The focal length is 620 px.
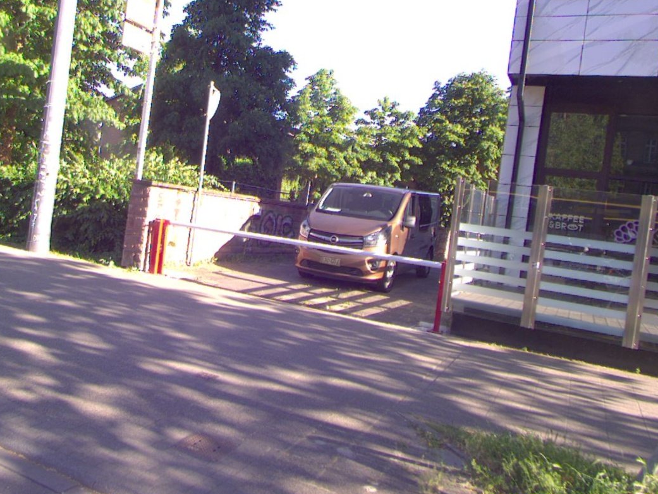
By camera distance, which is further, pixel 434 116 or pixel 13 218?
pixel 434 116

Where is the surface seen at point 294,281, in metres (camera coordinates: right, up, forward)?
(-0.69, -0.63, 12.11)

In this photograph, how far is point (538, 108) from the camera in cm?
1280

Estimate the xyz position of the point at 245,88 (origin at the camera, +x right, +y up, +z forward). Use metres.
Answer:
(-3.19, 5.75, 23.19)

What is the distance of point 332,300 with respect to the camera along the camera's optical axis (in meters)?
10.5

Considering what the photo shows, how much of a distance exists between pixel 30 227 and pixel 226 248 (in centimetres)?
438

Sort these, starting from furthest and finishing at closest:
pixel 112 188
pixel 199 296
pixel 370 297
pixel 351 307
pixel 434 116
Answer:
1. pixel 434 116
2. pixel 112 188
3. pixel 370 297
4. pixel 351 307
5. pixel 199 296

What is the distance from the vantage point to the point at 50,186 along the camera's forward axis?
11386 millimetres

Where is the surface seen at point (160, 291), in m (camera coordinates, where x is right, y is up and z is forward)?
(-2.54, -0.65, 9.20)

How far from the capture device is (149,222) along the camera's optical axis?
10.9 m

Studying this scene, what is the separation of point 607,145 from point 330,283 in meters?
5.95

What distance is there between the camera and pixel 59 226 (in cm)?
1338

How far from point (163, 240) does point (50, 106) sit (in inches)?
135

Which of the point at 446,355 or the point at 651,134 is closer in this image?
the point at 446,355

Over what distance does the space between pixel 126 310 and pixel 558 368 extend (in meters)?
5.20

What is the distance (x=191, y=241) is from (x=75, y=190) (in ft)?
8.48

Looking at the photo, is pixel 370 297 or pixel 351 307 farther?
pixel 370 297

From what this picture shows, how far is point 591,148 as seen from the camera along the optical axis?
13154 mm

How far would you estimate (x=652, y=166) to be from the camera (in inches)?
499

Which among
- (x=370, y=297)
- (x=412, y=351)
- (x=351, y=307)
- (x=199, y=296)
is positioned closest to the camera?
(x=412, y=351)

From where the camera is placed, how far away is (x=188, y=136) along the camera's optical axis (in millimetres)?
22907

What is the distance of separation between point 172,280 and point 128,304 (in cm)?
262

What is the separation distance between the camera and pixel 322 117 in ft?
114
